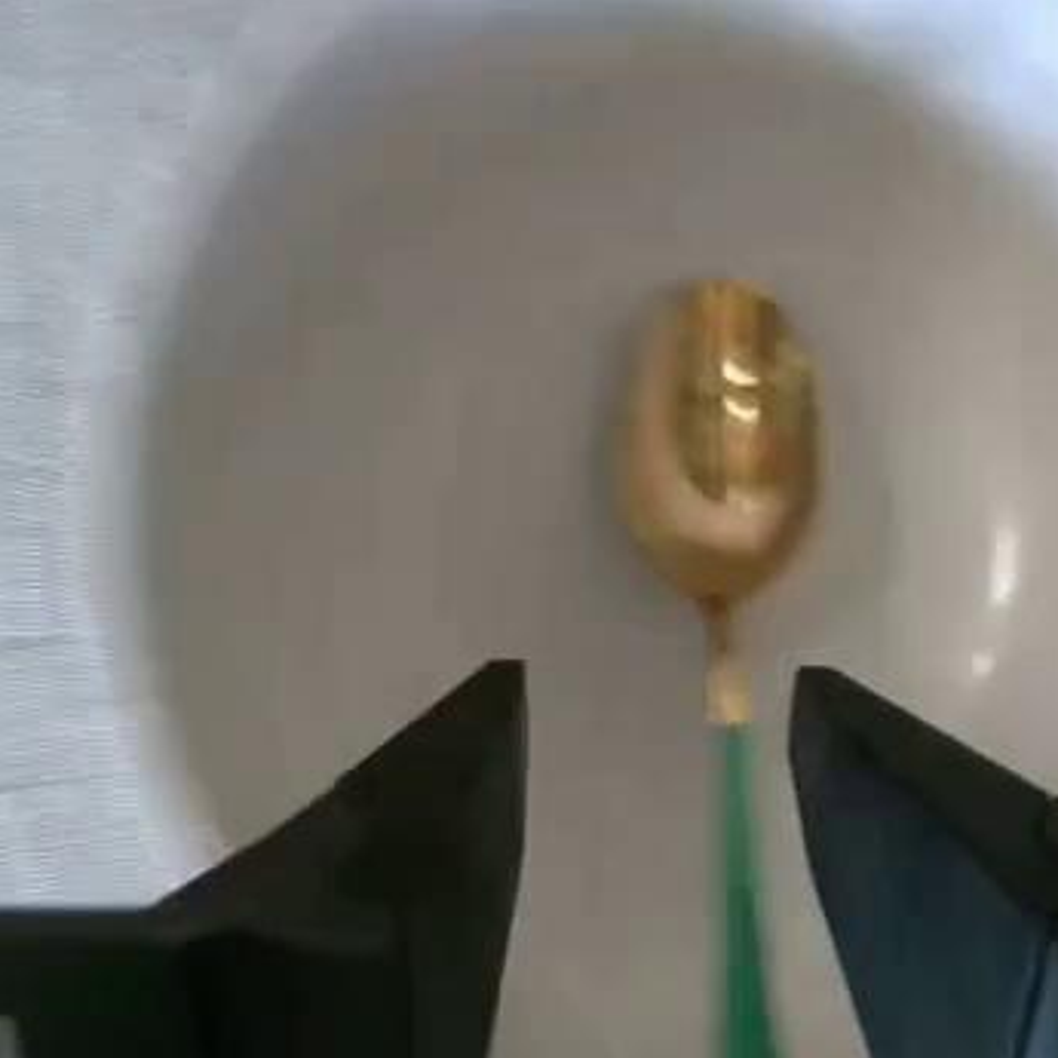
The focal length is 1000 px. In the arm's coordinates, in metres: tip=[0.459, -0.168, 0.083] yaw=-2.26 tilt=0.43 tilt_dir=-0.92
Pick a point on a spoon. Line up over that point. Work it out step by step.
Spoon: at (722, 568)
Spot straight below the gripper: (610, 684)
Offset right in the picture: about 0.017 m
Offset up in the picture: about 0.019 m
Picture right, in the arm's axes = (cos(yaw), sin(yaw)) = (cos(-2.26), sin(-2.26)) = (-0.636, -0.772)
Picture up, in the arm's axes = (-sin(yaw), cos(yaw)) = (0.772, -0.636)
Move = offset right * picture right + offset up * picture up = 0.017 * (-0.636, -0.772) + 0.019 * (0.772, -0.636) = (0.004, -0.025) m
Target = tip + move = (0.459, -0.168) + (0.004, -0.025) = (0.463, -0.193) m
Distance to move = sqrt(0.004^2 + (-0.025)^2) = 0.025 m
Lined up already (within 0.02 m)? 0.025 >= 0.02, so no
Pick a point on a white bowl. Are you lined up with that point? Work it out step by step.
White bowl: at (335, 354)
Spot straight below the gripper: (610, 684)
Offset right in the picture: about -0.047 m
Offset up in the picture: about 0.055 m
Picture right, in the arm's axes = (cos(yaw), sin(yaw)) = (cos(-2.26), sin(-2.26)) = (-0.636, -0.772)
Picture up, in the arm's axes = (-sin(yaw), cos(yaw)) = (0.772, -0.636)
Move = offset right * picture right + offset up * picture up = -0.047 * (-0.636, -0.772) + 0.055 * (0.772, -0.636) = (0.072, 0.001) m
Target = tip + move = (0.459, -0.168) + (0.072, 0.001) = (0.531, -0.167) m
Distance to move = sqrt(0.072^2 + 0.001^2) = 0.072 m
Lined up (within 0.02 m)? 0.072 >= 0.02, so no
